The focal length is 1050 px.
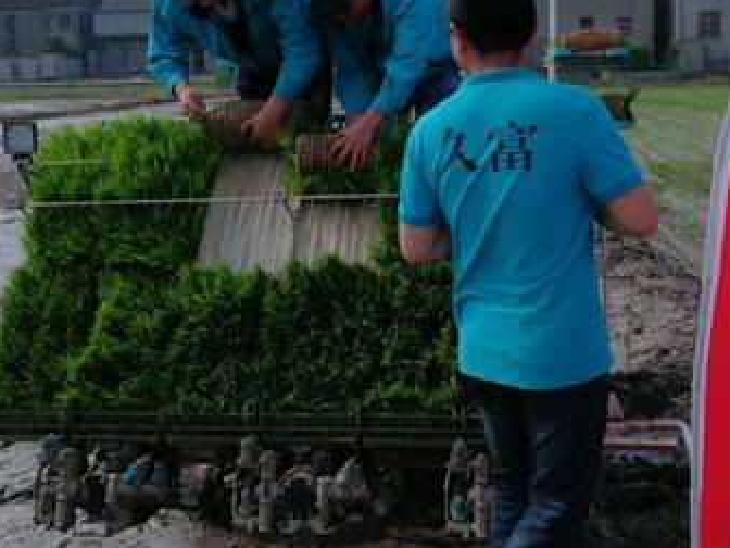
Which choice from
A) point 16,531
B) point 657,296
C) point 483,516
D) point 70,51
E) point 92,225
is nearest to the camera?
point 483,516

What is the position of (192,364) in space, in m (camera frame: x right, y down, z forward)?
(-0.63, 0.32, 3.90)

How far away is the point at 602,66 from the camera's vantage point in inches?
218

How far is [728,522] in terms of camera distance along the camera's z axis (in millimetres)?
2883

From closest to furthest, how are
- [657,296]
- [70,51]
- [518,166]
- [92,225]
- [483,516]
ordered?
[518,166] → [483,516] → [92,225] → [657,296] → [70,51]

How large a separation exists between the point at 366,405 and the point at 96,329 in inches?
40.9

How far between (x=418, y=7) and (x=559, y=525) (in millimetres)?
2036

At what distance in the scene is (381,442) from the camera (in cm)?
373

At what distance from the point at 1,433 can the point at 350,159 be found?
5.41 feet

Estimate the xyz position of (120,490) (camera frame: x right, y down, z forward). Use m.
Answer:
(-0.86, 0.75, 3.81)

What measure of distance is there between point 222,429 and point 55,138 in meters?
1.45

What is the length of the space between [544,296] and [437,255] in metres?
0.34

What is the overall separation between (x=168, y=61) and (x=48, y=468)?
1.75 metres

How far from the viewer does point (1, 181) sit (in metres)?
18.9

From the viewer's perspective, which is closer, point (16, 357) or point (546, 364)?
point (546, 364)

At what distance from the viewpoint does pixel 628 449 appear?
427 centimetres

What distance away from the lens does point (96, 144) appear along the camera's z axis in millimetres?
4327

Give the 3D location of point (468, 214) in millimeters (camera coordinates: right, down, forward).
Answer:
(266, -154, 2697)

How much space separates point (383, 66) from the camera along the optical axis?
4174 mm

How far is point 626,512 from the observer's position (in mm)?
4680

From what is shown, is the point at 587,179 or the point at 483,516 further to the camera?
the point at 483,516

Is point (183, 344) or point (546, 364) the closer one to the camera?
point (546, 364)

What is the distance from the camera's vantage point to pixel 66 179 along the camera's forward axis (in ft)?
13.8
